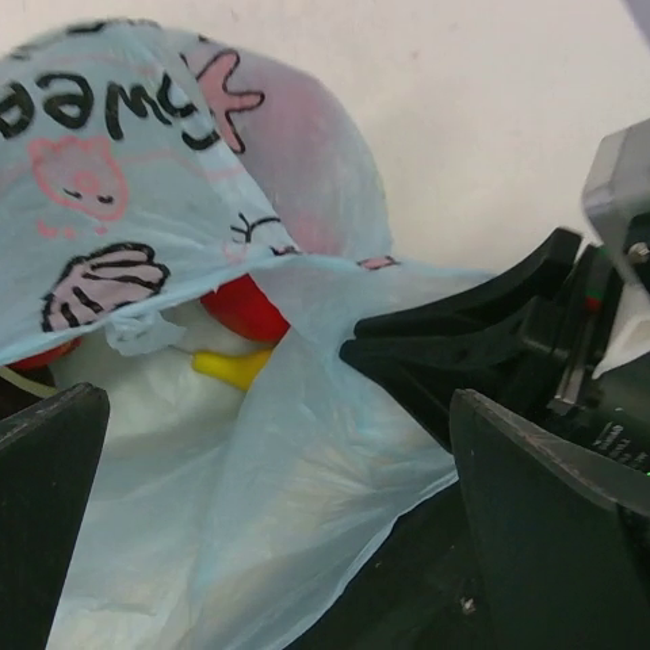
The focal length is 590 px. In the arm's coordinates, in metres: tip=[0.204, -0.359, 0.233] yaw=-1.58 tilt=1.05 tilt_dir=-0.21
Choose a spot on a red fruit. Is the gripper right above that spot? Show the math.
Red fruit: at (240, 305)
Going straight down, the gripper lands at: (169, 403)
Gap right in the image ~ 0.030 m
Gap up in the image ~ 0.053 m
Image right, in the arm's axes = (cos(yaw), sin(yaw)) = (cos(-1.58), sin(-1.58)) = (-0.009, -1.000)
Image up, in the arm's axes = (-sin(yaw), cos(yaw)) = (1.000, -0.009)
Move = gap right * image right + gap up * image up = 0.030 * (-0.009, -1.000) + 0.053 * (1.000, -0.009) = (0.053, -0.030) m
Target = tip + move = (0.204, -0.359) + (0.053, -0.030) = (0.257, -0.389) m
Length of the move = sqrt(0.053**2 + (-0.030)**2) = 0.061 m
Lined up (within 0.02 m)? 0.061 >= 0.02, so no
